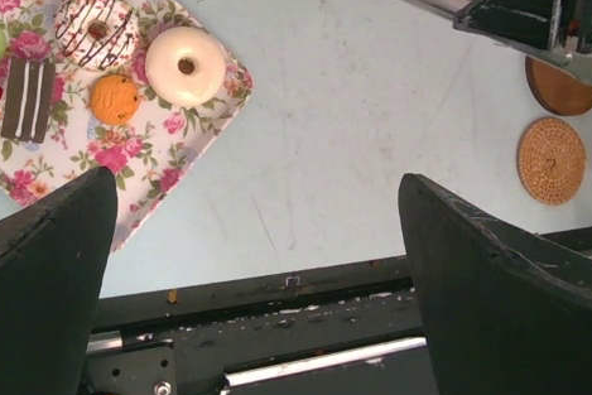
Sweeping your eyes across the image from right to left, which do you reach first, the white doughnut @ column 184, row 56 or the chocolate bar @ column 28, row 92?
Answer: the white doughnut
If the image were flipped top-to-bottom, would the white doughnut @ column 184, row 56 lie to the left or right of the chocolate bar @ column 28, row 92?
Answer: right
